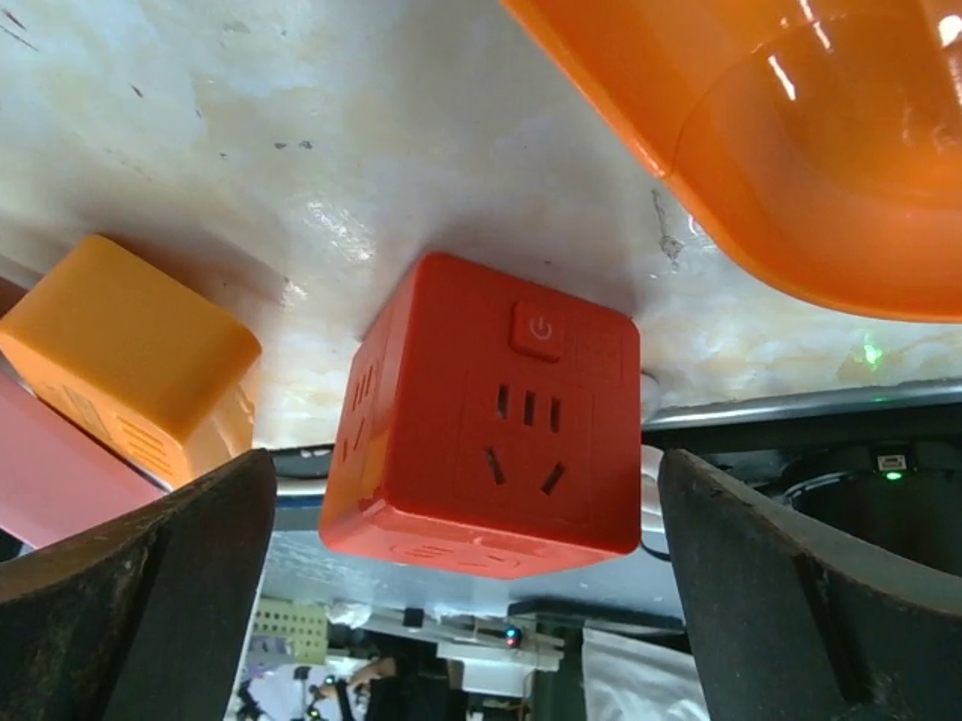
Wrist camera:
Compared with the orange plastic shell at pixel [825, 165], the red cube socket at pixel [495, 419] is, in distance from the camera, farther.
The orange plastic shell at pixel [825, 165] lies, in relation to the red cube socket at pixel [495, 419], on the right side of it in the image.
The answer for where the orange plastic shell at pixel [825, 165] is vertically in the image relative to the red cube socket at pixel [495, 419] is up.
